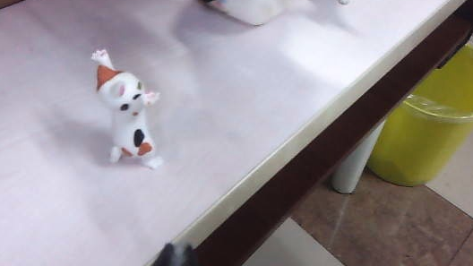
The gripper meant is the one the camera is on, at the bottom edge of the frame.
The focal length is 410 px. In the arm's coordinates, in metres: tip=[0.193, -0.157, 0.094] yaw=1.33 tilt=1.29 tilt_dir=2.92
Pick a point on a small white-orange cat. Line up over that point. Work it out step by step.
Small white-orange cat: at (127, 112)
Spot straight below the gripper: below the image
Gap right in the image ≈ -0.035 m
Gap up in the image ≈ 0.081 m
Image right, in the arm's axes = (cos(yaw), sin(yaw)) = (cos(1.33), sin(1.33)) = (0.238, 0.971)
Image up, in the arm's axes = (-sin(yaw), cos(yaw)) = (-0.971, 0.238)
Move = gap right × image right + gap up × image up = -0.035 × (0.238, 0.971) + 0.081 × (-0.971, 0.238) = (-0.087, -0.015) m
Target = tip + move = (0.193, -0.157) + (-0.087, -0.015) = (0.106, -0.172) m
Distance to move = √((-0.087)² + (-0.015)²) = 0.088 m
Lined up to begin with (within 0.02 m)? 0.088 ≥ 0.02, so no
